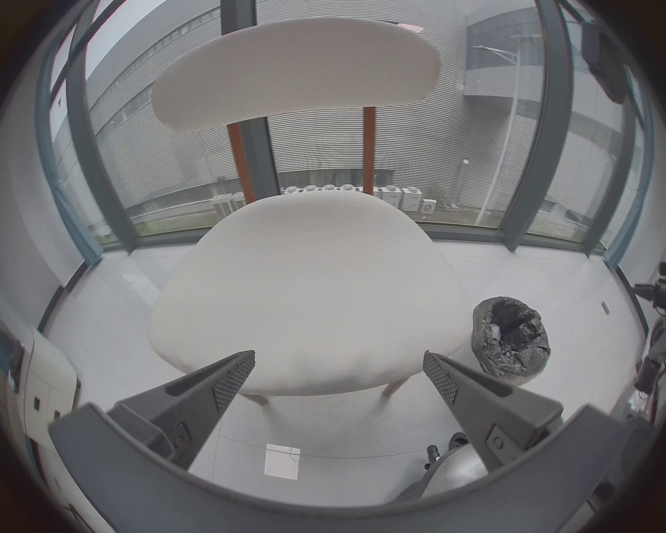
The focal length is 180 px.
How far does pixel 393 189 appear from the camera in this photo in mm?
853

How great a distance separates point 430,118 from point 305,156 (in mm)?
585

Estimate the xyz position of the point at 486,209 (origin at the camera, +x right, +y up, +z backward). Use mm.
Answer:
(937, 357, -858)

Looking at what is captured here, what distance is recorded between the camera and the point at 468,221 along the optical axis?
0.95m

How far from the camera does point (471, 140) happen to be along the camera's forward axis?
1.957 ft

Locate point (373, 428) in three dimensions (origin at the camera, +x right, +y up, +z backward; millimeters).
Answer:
(110, -439, -381)

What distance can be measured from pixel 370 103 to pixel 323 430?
75.6 cm

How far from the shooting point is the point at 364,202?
1.056 feet

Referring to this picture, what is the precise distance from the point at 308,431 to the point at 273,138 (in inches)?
42.05

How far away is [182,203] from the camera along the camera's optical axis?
815 millimetres

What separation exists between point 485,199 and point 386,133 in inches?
27.61

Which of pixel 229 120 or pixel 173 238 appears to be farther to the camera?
pixel 173 238

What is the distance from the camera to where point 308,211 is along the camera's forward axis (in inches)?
12.04

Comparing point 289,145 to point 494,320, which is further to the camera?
point 289,145

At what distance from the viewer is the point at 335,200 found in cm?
32.8

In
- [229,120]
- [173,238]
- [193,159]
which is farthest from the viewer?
[173,238]

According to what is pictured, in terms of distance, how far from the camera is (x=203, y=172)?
2.284 feet

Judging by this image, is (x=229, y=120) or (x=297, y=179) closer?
(x=229, y=120)

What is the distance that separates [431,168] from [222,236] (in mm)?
930

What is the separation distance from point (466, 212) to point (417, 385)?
0.99 metres

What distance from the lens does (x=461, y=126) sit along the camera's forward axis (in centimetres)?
56.0

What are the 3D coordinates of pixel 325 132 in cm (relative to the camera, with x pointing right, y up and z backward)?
(-3.0, 57.4, -65.2)

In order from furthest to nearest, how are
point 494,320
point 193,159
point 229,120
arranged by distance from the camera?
point 193,159, point 494,320, point 229,120
